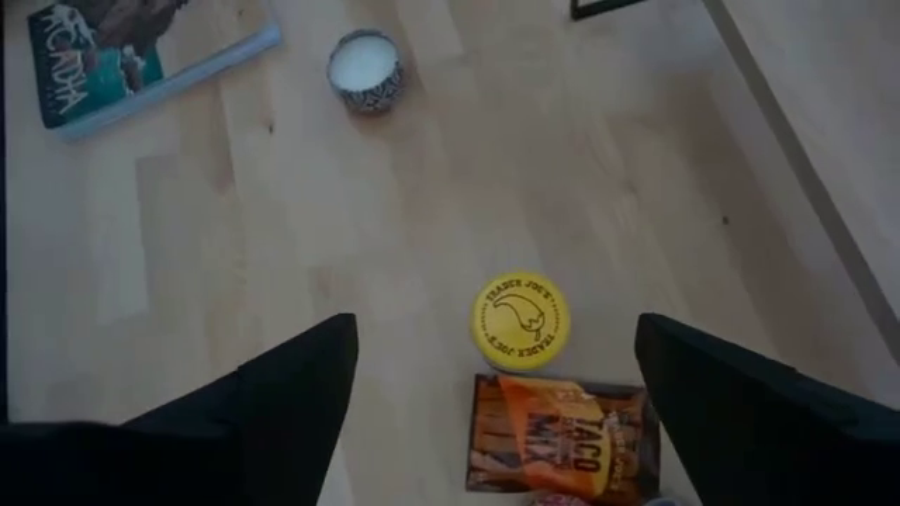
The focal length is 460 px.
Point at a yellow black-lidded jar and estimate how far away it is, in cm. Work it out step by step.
Pixel: (521, 321)
Opposite edges: (471, 321), (570, 321)
Size in pixels = 570 - 471 = 99 px
Real size ≈ 4.7 cm
Distance = focal length * real size / size in pixels = 460 * 4.7 / 99 = 21.8 cm
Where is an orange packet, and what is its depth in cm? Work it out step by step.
Pixel: (564, 435)
Opposite edges: (470, 435), (659, 450)
Size in pixels = sqrt((659 - 470)^2 + (450 - 435)^2) = 190 px
Real size ≈ 12.5 cm
Distance = focal length * real size / size in pixels = 460 * 12.5 / 190 = 30.3 cm
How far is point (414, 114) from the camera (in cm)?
37.9
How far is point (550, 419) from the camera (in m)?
0.30
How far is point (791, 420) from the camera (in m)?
0.06
